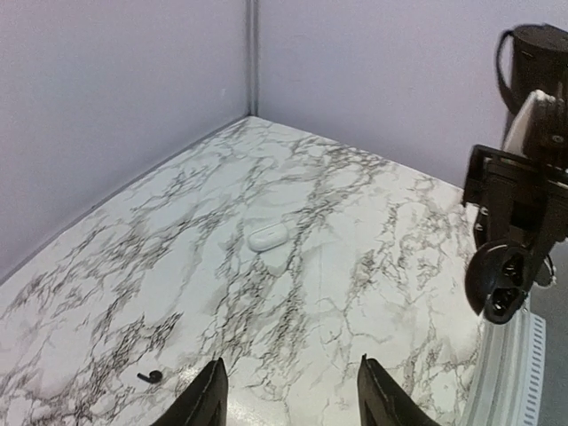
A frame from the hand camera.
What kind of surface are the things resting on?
A white marble-patterned tabletop
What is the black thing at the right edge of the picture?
Part of a robot arm
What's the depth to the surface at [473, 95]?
531 millimetres
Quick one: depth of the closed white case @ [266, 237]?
460 millimetres
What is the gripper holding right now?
Nothing
